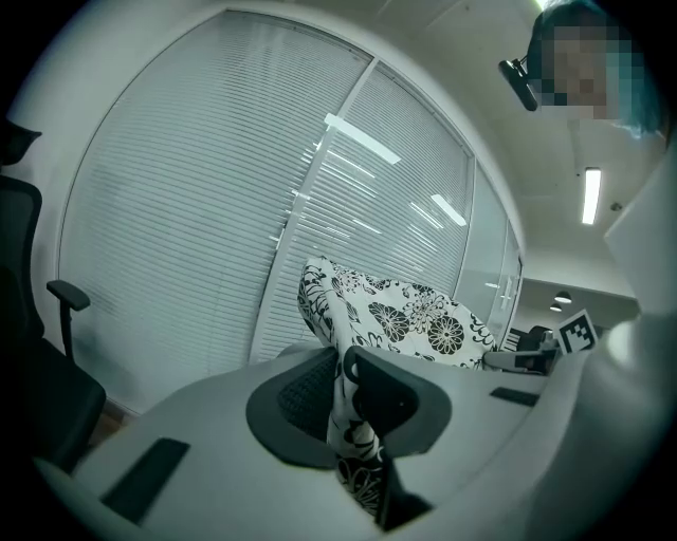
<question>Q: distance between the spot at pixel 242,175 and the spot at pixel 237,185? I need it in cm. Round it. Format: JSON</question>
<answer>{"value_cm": 4}</answer>
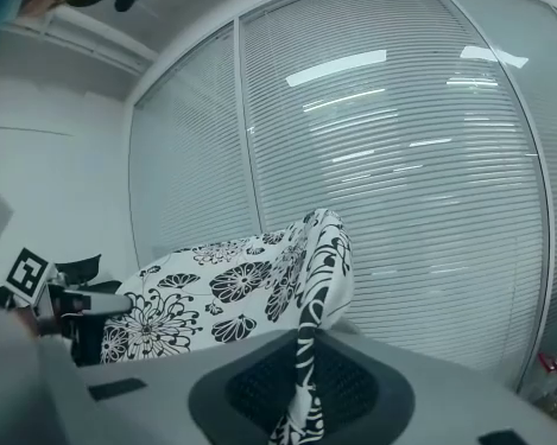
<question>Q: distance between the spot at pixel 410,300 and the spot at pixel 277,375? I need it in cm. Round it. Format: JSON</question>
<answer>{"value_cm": 58}</answer>
